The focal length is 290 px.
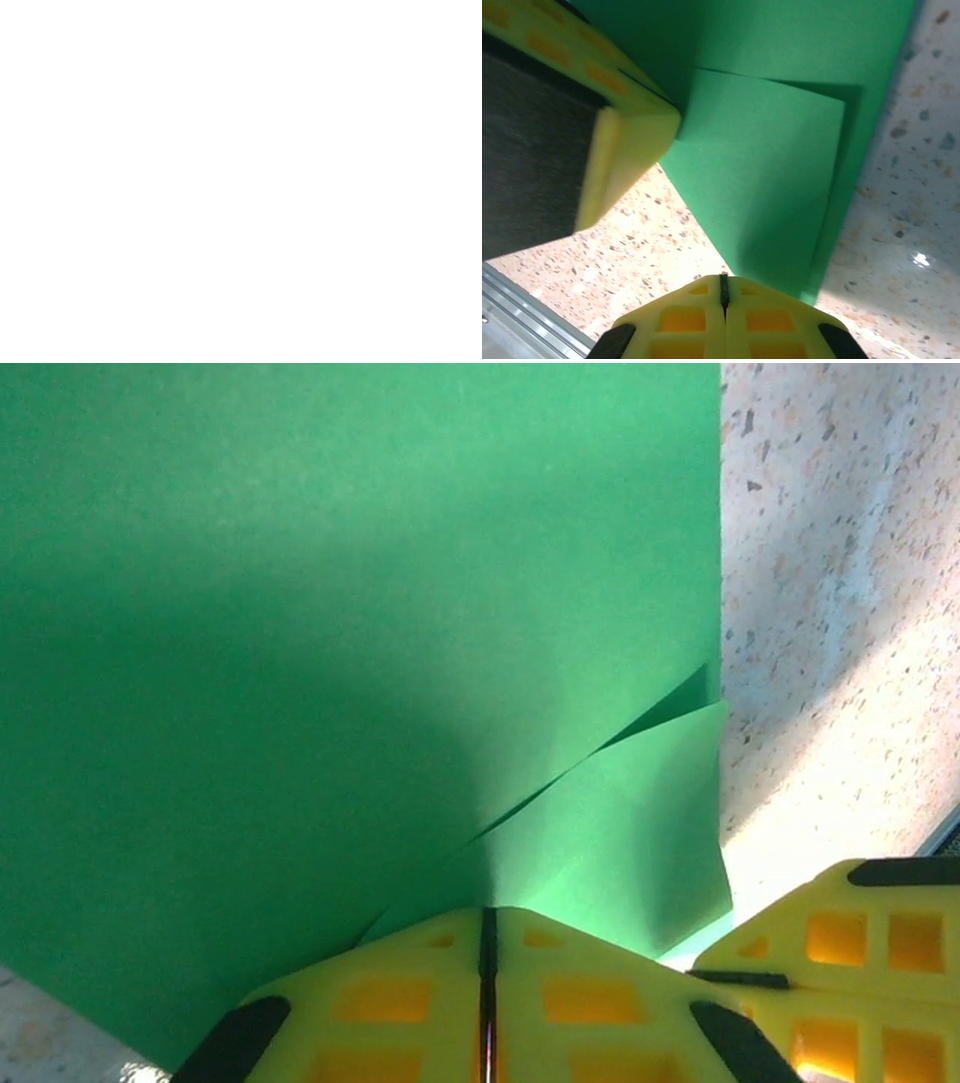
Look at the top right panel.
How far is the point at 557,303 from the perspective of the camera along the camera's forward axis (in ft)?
0.670

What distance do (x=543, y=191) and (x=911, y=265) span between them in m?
0.091

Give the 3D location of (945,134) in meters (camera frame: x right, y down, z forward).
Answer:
(0.049, -0.010, 0.063)

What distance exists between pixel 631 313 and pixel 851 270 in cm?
6.3

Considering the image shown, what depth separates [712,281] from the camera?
83 mm

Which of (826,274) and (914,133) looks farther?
(826,274)

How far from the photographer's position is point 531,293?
0.722 ft

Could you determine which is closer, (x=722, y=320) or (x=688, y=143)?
(x=722, y=320)

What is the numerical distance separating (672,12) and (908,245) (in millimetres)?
88

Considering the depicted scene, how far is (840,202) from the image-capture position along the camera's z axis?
79 millimetres

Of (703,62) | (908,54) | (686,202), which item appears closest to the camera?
(908,54)

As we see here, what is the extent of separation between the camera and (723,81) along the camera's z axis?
0.080 m

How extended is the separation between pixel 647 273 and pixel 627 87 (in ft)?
0.313

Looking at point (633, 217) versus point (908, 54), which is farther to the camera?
point (633, 217)

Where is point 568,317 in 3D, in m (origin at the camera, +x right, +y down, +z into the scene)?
(-0.108, 0.098, 0.206)

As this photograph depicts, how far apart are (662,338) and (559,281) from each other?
16.3 centimetres

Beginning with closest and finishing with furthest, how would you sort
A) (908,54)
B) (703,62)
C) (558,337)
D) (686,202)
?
1. (908,54)
2. (703,62)
3. (686,202)
4. (558,337)

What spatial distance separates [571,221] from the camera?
2.64 inches

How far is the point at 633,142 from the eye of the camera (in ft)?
0.216

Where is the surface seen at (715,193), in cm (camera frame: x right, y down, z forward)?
(-0.2, 0.4, 9.6)

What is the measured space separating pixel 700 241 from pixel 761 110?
0.187 feet

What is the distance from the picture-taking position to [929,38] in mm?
58

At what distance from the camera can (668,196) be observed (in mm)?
110
